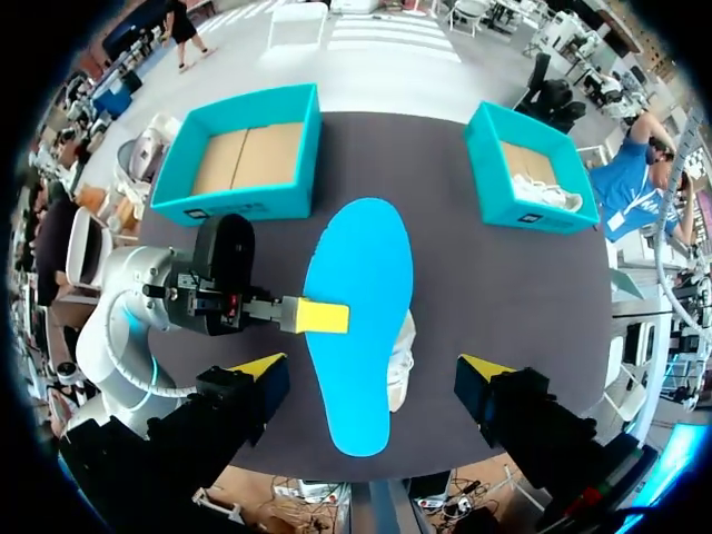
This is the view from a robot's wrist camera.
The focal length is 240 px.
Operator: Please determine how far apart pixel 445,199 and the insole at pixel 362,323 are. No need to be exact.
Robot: 443 mm
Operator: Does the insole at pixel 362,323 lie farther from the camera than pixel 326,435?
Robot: nope
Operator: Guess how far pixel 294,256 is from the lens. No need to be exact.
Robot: 476 mm
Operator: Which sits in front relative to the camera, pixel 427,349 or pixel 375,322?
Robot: pixel 375,322
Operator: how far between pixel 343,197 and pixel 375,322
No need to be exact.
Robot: 388 mm
